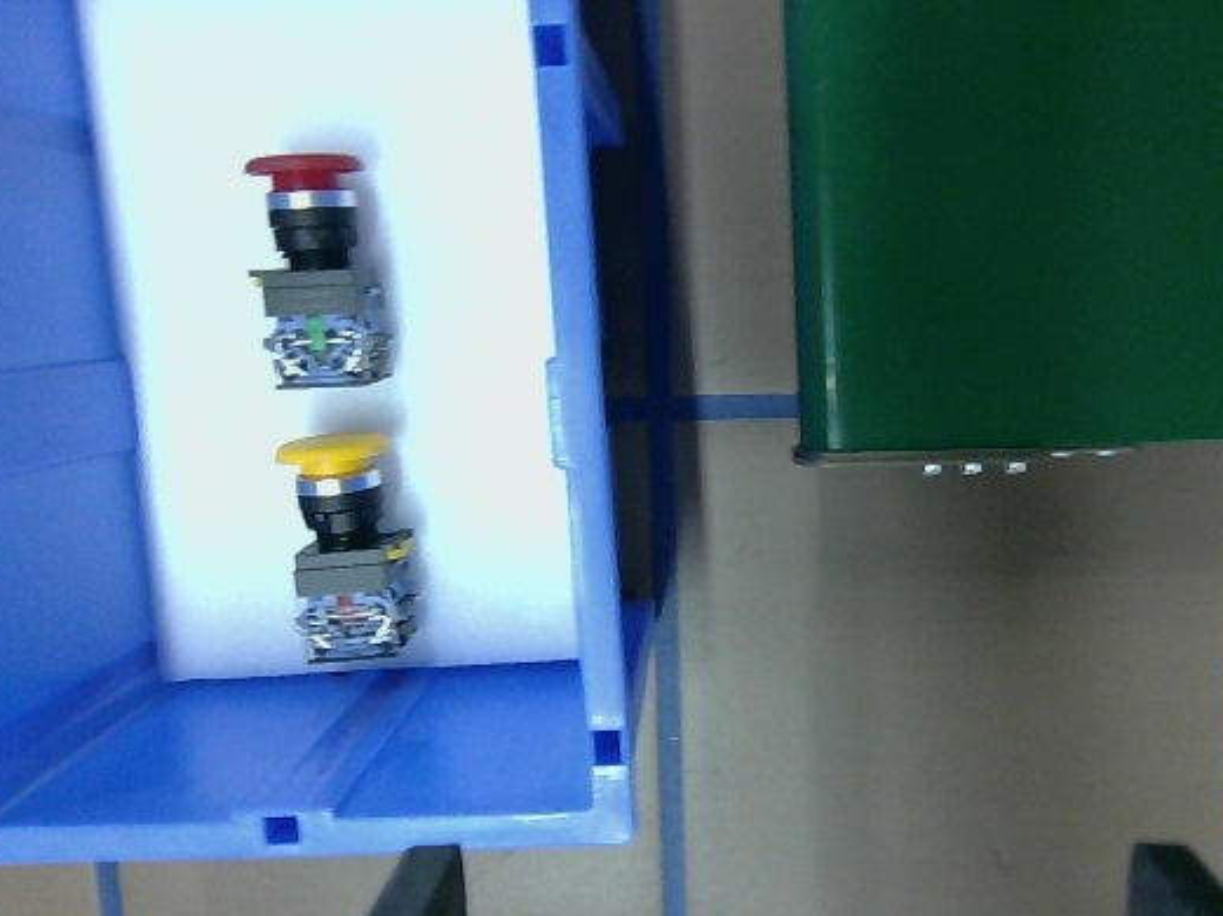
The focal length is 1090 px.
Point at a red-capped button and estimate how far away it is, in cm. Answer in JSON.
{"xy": [296, 170], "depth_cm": 35.4}
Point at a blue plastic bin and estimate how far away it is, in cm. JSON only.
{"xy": [97, 757], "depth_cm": 35.4}
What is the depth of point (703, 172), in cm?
41.4
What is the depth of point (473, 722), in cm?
36.5
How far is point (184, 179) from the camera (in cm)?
38.5
